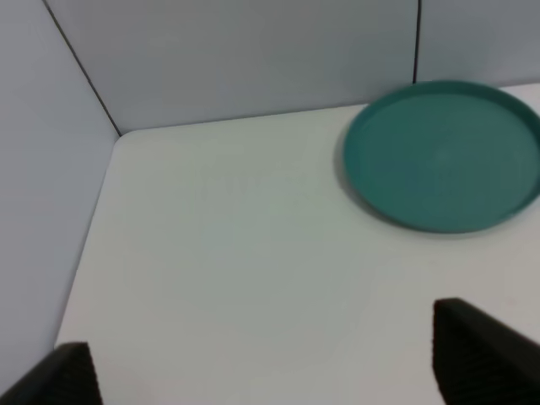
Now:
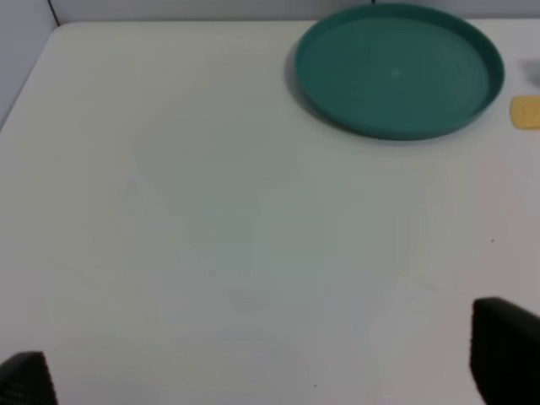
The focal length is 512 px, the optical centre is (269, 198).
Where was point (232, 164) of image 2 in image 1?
[292, 275]
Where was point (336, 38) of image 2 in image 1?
[381, 125]
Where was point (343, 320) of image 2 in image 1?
out of view
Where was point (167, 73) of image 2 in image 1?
[223, 178]
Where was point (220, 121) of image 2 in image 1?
[277, 228]
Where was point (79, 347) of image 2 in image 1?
out of view
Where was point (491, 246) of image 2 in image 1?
out of view
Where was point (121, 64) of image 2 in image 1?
[180, 172]
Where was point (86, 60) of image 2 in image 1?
[148, 170]
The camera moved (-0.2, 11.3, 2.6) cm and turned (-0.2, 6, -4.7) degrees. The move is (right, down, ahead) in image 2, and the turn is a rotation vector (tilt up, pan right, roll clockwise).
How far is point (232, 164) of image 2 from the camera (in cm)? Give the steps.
In image 1: (292, 275)
Lens distortion: small
With the camera's turn undone = (292, 275) rotated by (0.2, -6, 4.7) degrees = (232, 273)
Shift in y = 273 − 164 = 109 px
Pixels from centre = 273 − 198 = 75 px
Depth = (focal length × move down − pixels from centre × move ahead) / shift = (512 × 11.3 − 75 × 2.6) / 109 = (5785.6 − 195) / 109 = 5590.6 / 109 = 51.3 cm
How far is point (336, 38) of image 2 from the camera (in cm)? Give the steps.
In image 1: (381, 125)
Lens distortion: small
With the camera's turn undone = (381, 125) rotated by (0.2, -6, 4.7) degrees = (332, 132)
Shift in y = 132 − 38 = 94 px
Pixels from centre = 132 − 198 = -66 px
Depth = (focal length × move down − pixels from centre × move ahead) / shift = (512 × 11.3 − (-66) × 2.6) / 94 = (5785.6 − (-171.6)) / 94 = 5957.2 / 94 = 63.4 cm
